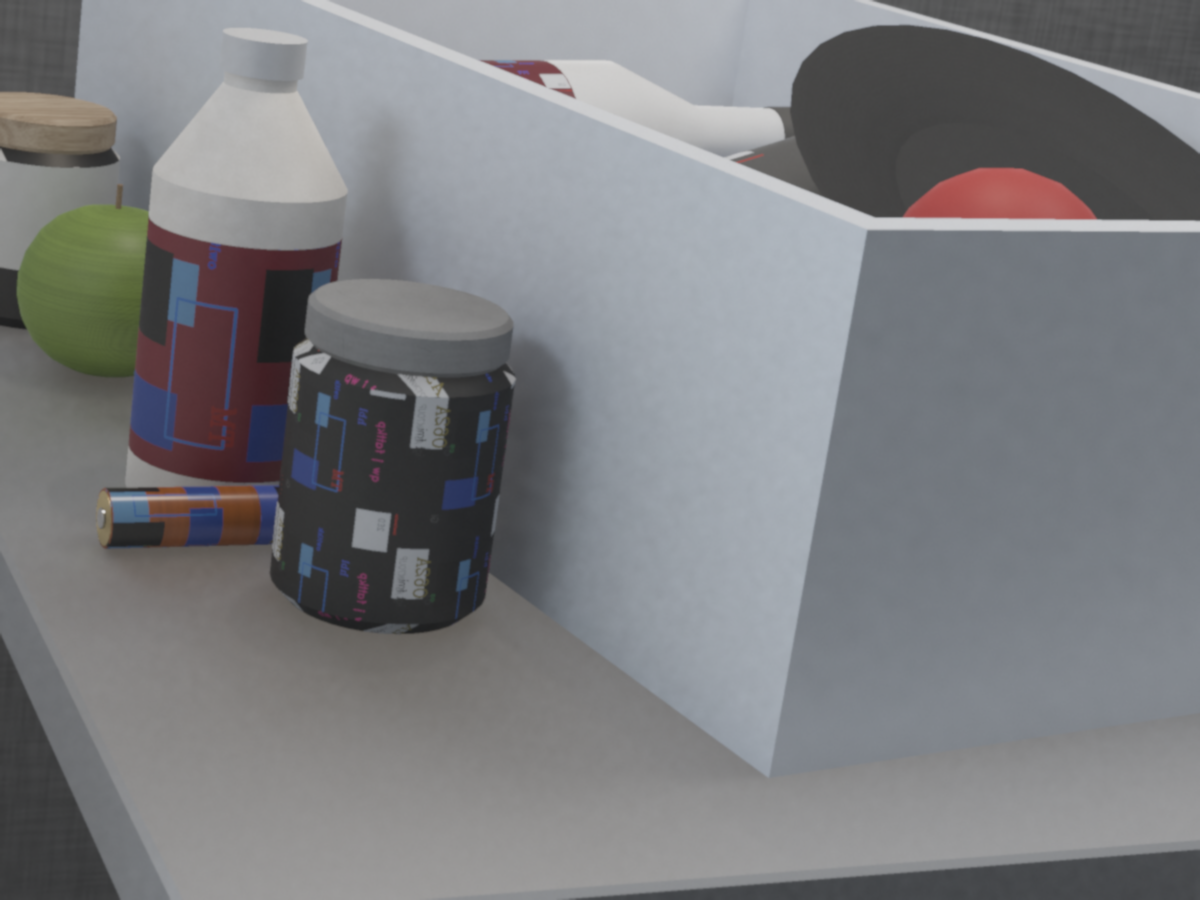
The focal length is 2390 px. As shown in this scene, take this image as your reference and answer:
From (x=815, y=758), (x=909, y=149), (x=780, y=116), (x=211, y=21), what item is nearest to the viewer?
(x=815, y=758)

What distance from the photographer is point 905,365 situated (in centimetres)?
69.5

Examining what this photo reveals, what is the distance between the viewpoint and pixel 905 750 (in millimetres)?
748

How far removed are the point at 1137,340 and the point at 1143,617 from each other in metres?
0.101

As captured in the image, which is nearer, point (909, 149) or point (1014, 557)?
point (1014, 557)

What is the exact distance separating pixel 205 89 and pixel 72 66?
1.302ft

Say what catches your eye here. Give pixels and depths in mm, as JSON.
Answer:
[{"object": "battery", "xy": [186, 516], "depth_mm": 823}, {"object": "jar", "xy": [393, 455], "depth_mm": 760}]

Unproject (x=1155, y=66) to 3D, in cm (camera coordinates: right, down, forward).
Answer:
(39.7, -27.4, 170.7)

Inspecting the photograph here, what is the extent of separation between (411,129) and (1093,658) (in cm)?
31.5

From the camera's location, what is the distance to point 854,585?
0.713 metres

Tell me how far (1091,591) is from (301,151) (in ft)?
1.025

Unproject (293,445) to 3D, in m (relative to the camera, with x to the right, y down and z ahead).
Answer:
(-0.100, -0.001, 0.778)

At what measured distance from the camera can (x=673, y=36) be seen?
1326mm

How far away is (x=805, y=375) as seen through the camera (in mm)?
696

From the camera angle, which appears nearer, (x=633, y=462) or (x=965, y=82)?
(x=633, y=462)

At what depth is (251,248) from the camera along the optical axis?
0.835 m

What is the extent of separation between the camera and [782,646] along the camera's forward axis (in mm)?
711

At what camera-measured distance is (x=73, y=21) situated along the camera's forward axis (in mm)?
1395
